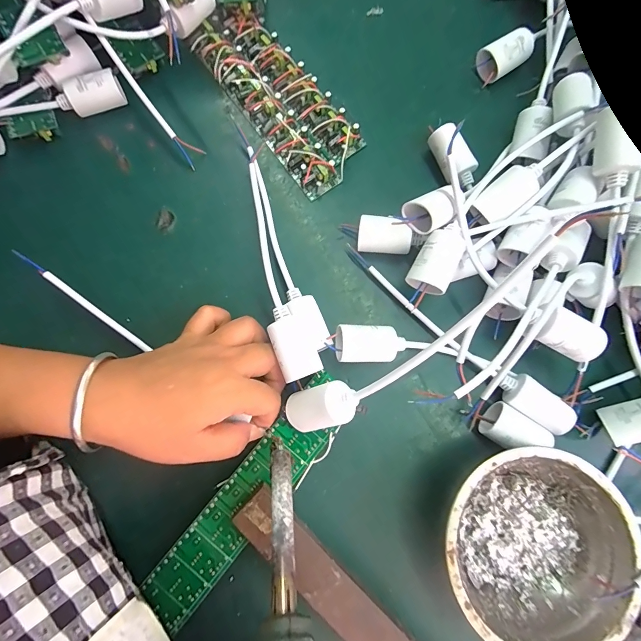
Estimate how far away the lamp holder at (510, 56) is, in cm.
33.4
